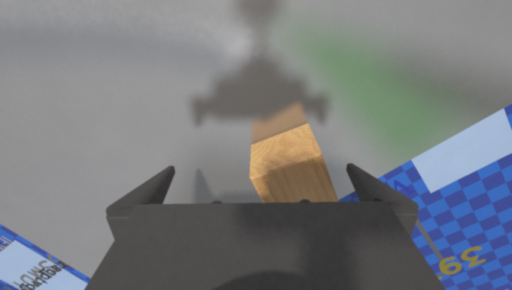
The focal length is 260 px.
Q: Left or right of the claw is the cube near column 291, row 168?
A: Right.
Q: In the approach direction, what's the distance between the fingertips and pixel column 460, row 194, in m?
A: 0.034m.
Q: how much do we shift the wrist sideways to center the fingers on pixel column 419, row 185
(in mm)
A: Right: 121mm.
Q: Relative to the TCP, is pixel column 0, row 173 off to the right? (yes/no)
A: No.
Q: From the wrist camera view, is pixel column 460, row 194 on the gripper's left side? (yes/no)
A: No.
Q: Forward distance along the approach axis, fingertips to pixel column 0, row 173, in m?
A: 0.034m.
